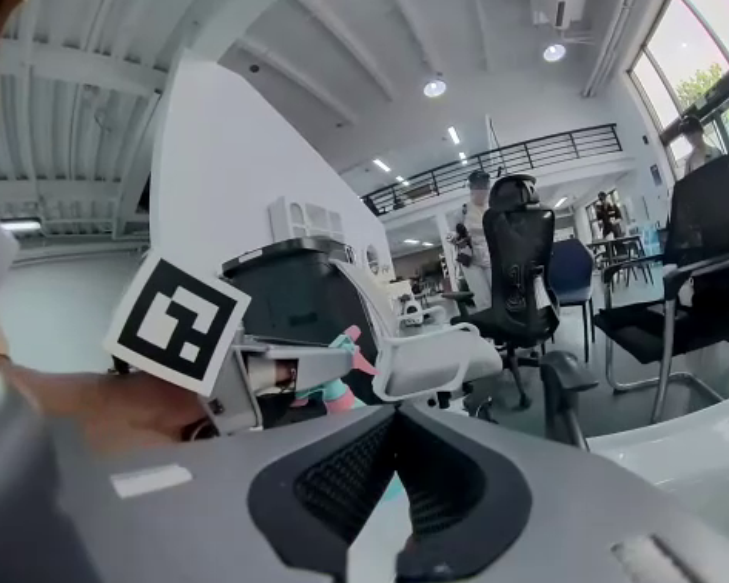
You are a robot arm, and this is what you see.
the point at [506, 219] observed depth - 2.9 feet.
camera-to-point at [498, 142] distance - 14.4 feet.
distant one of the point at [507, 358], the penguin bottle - Penguin bottle not found.
